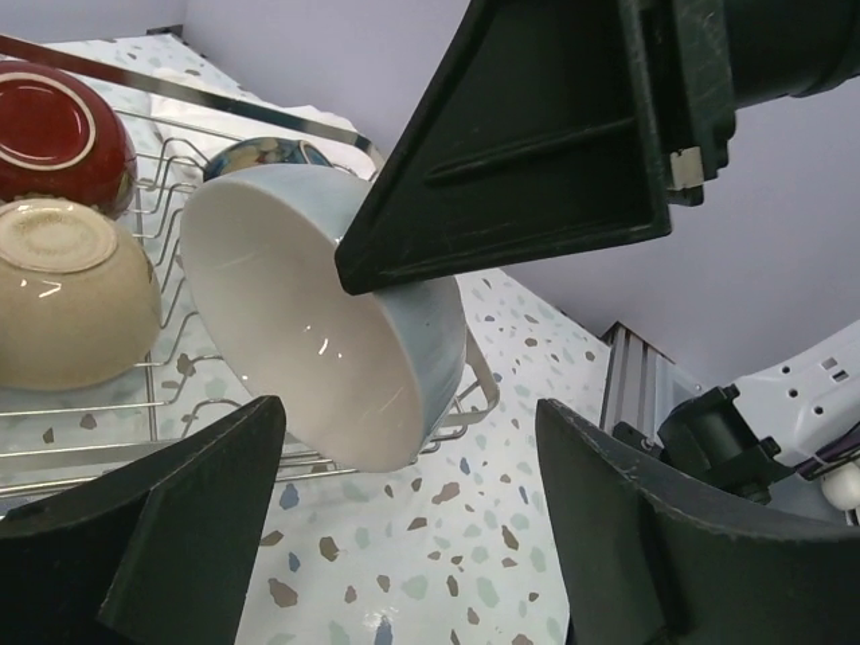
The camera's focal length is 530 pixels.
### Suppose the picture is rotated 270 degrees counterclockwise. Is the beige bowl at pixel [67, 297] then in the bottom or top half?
Top.

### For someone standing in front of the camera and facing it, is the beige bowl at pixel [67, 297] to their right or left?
Right.

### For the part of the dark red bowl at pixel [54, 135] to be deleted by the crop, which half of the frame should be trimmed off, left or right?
Left.

